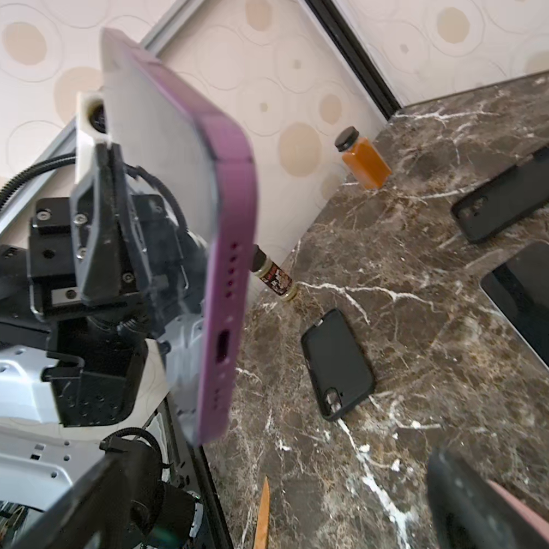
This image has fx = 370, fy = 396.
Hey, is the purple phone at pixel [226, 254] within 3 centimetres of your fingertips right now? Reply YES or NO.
NO
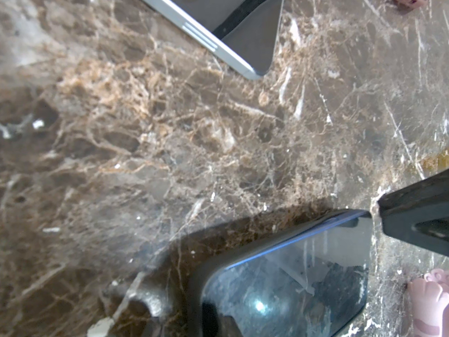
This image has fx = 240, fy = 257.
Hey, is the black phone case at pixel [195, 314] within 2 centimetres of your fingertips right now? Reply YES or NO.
YES
